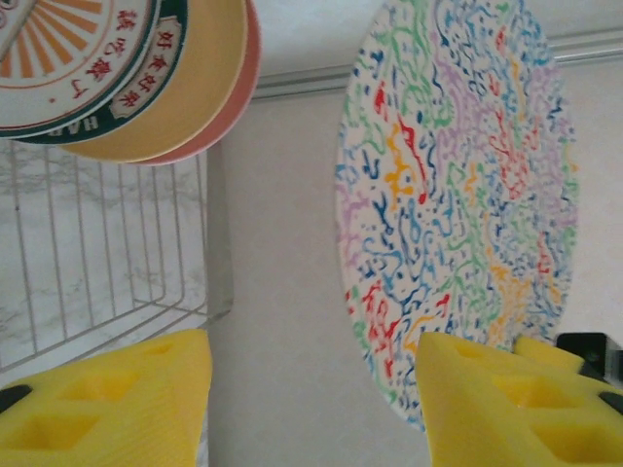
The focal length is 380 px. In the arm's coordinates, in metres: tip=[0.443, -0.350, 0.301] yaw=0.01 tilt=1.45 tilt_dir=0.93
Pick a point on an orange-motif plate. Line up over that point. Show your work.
Orange-motif plate: at (68, 50)
Where the gripper would land: left of the picture
Gap right in the picture ≈ 0.032 m
Gap up in the picture ≈ 0.171 m
Picture right, in the arm's axes = (cos(yaw), sin(yaw)) = (cos(0.01), sin(0.01)) = (1.000, 0.010)
Picture up, in the arm's axes = (-sin(yaw), cos(yaw)) = (-0.010, 1.000)
Move = gap right × picture right + gap up × picture up = 0.032 × (1.000, 0.010) + 0.171 × (-0.010, 1.000) = (0.030, 0.171) m
New position = tip + move = (0.443, -0.350) + (0.030, 0.171) = (0.473, -0.179) m
Length of the move = √(0.030² + 0.171²) = 0.174 m
Already lined up (within 0.02 m)? 0.174 ≥ 0.02, so no
